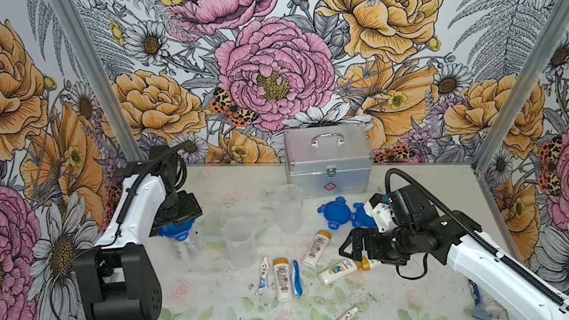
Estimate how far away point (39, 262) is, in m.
0.775
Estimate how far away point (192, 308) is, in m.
0.917
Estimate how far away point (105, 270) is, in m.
0.534
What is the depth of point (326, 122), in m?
1.142
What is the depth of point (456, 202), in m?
0.563
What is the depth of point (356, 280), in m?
0.966
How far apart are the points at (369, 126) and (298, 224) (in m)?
0.392
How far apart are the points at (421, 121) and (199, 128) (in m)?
0.715
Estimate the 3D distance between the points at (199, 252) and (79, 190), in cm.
34.9
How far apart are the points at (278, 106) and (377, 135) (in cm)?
34.5
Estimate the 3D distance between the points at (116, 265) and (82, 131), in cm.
58.3
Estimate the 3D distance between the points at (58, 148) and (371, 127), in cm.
87.3
